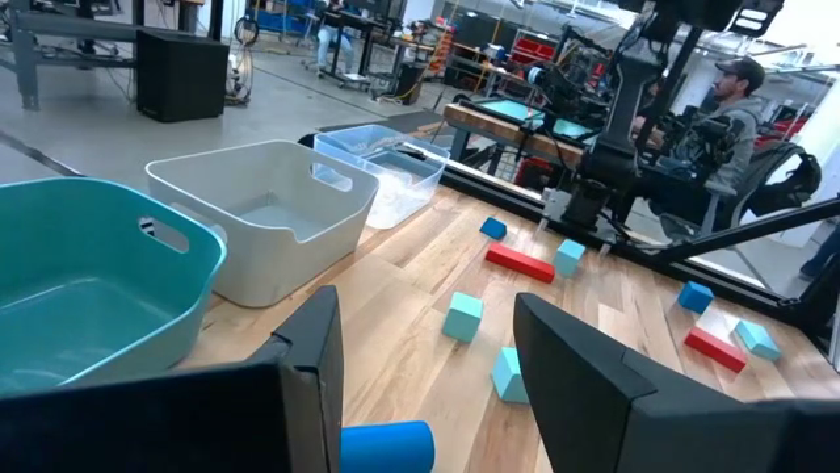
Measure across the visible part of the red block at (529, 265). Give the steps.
True size ~ 8.7 cm
Edge pixels: (489, 250), (554, 275)
Apparent size = sqrt((554 - 489)**2 + (275 - 250)**2) = 70 px
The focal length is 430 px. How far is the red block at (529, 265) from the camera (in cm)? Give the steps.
Distance from the camera = focal length * true size / apparent size = 430 * 8.7 / 70 = 53.4 cm
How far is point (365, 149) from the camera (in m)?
0.681
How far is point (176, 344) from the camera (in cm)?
25.8
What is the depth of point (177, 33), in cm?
294.3
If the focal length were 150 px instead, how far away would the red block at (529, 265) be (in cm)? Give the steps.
Distance from the camera = focal length * true size / apparent size = 150 * 8.7 / 70 = 18.6 cm
